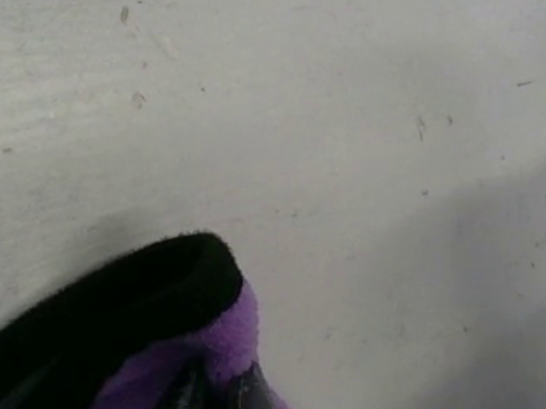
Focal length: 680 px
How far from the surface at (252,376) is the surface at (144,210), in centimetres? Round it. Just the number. 5
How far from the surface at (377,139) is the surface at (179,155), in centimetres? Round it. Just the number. 7
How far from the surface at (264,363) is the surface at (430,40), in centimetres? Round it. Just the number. 12
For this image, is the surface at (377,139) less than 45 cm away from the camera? Yes.
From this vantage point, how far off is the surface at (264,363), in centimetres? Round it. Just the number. 17
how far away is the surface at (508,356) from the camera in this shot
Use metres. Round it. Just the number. 0.24
